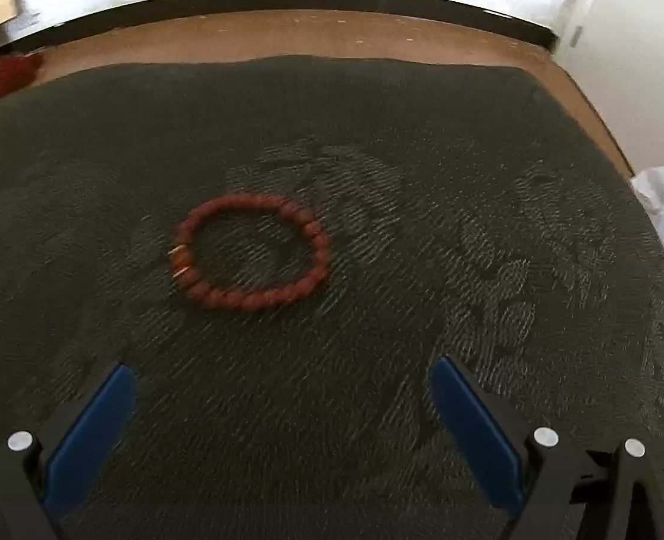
**Question:** Can you tell me which is farther away, the spot at pixel (550, 178) or the spot at pixel (455, 324)? Use a full sentence.
**Answer:** In terms of distance to the camera, between the spot at pixel (550, 178) and the spot at pixel (455, 324) the larger belongs to the spot at pixel (550, 178).

**Question:** Measure how far the spot at pixel (455, 324) and the spot at pixel (402, 355) are from each other. Use a full sentence.
**Answer:** The spot at pixel (455, 324) and the spot at pixel (402, 355) are 2.9 cm apart.

**Question:** How far does the spot at pixel (545, 96) sit from the spot at pixel (506, 318)? Use a full sentence.
**Answer:** The distance of the spot at pixel (506, 318) from the spot at pixel (545, 96) is about 22.6 cm.

**Question:** Quick one: depth of the spot at pixel (545, 96)? Use a full sentence.
**Answer:** By my estimate, the spot at pixel (545, 96) is 25.5 cm from the camera.

**Question:** 8.9 cm — is the spot at pixel (506, 318) closer than that to the camera?
**Answer:** nope

**Question:** Distance of the spot at pixel (382, 44) from the lens? Use a full sentence.
**Answer:** The spot at pixel (382, 44) has a depth from the camera of 104.8 cm.

